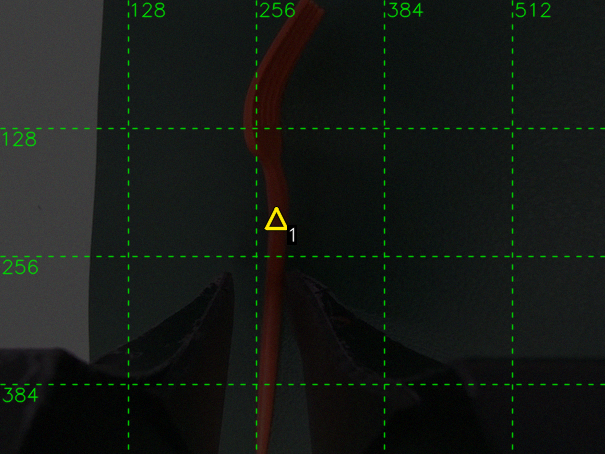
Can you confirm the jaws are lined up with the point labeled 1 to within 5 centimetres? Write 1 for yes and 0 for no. 1
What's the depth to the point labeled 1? 13.9 centimetres
